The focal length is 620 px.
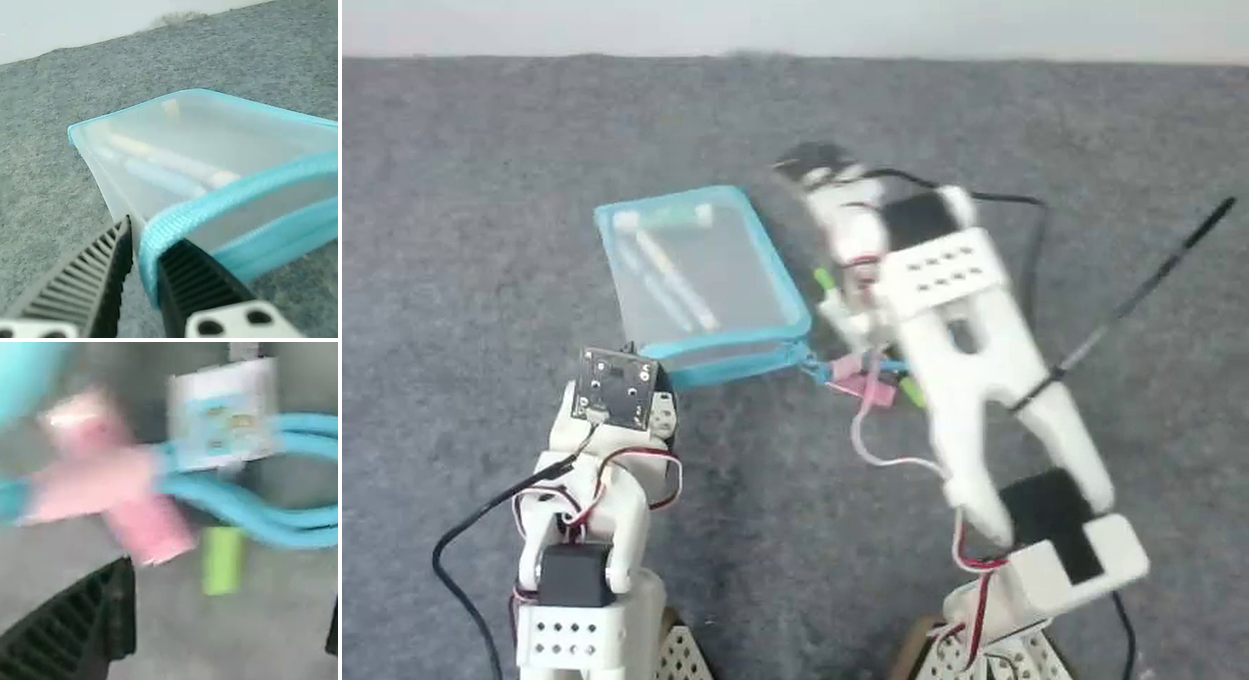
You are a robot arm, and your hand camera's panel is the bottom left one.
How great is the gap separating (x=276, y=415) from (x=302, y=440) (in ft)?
0.038

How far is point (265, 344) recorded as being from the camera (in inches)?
7.55

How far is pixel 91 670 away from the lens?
0.358 ft

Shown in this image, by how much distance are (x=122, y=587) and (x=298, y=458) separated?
0.100m

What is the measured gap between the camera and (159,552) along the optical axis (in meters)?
0.199

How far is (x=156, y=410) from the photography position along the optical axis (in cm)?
19.8

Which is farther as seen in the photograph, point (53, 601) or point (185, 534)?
point (185, 534)

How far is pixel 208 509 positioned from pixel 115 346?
61 mm

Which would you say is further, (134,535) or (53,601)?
(134,535)

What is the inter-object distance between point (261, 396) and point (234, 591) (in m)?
0.068

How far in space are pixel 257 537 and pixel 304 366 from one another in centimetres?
5.9

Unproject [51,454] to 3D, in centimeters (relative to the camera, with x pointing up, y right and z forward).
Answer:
(1.8, -3.8, 20.2)

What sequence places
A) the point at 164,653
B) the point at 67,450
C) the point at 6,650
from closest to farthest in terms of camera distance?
the point at 6,650 < the point at 67,450 < the point at 164,653

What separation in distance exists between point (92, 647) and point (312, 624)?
0.419 ft

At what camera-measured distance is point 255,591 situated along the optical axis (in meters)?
0.216

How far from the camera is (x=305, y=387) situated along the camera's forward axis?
0.642 feet

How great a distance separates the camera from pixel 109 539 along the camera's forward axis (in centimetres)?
21.1

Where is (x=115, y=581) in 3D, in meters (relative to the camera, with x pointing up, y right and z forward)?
(-0.014, -0.011, 0.123)

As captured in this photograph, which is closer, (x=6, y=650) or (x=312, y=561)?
(x=6, y=650)

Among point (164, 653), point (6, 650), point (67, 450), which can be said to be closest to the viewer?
point (6, 650)

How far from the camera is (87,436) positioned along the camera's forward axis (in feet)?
0.624

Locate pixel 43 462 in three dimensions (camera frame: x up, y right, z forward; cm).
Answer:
(1.6, -4.1, 20.3)

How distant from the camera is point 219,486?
197 mm
